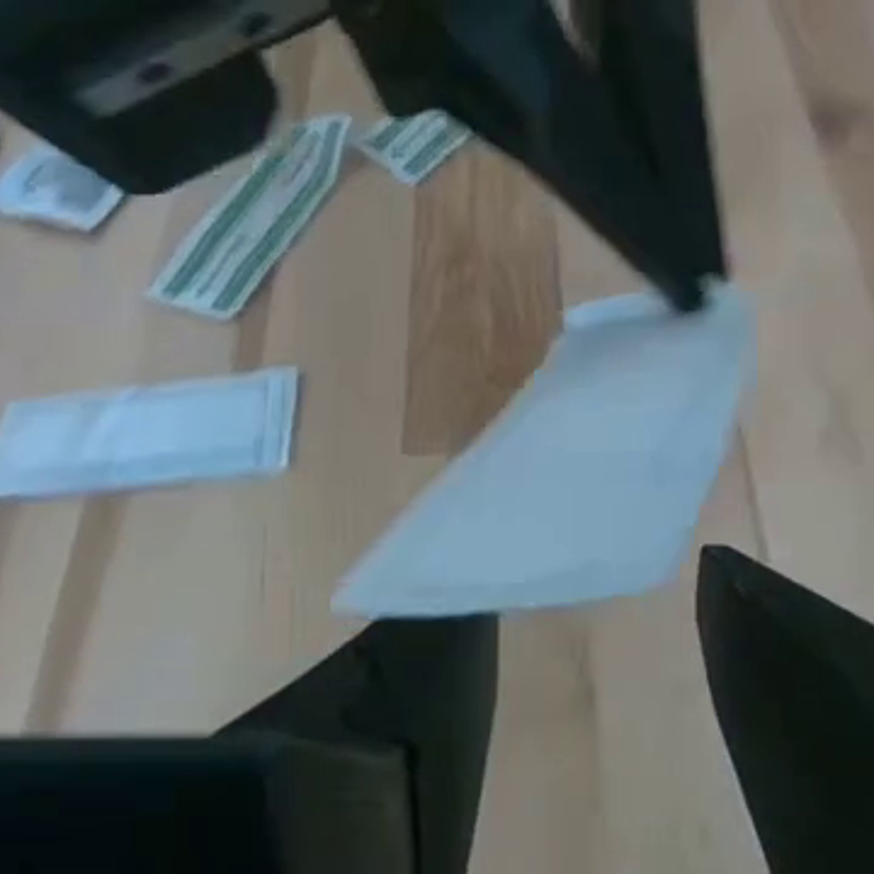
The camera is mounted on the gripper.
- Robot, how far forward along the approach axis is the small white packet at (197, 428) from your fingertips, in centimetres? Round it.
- 11 cm ahead.
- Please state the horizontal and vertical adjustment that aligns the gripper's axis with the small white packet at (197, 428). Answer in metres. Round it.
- The gripper should go 0.11 m to the left and 0.02 m down.
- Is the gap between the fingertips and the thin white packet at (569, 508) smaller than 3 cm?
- Yep.
